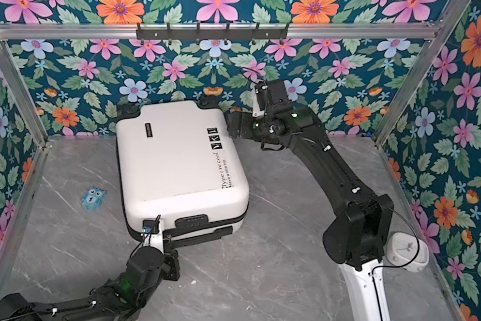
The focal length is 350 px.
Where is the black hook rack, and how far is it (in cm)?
(198, 33), 94.1 cm
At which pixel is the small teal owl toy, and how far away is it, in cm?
(92, 200), 104.4 cm
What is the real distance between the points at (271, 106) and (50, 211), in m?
0.698
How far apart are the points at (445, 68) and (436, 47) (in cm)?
6.4
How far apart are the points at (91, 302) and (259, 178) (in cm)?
66.7
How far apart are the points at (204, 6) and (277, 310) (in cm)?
78.0
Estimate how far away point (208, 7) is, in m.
0.912
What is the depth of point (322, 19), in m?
0.941
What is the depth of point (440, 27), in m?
0.925
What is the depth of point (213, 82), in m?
1.097
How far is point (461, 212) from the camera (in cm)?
90.4
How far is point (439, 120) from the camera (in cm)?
97.8
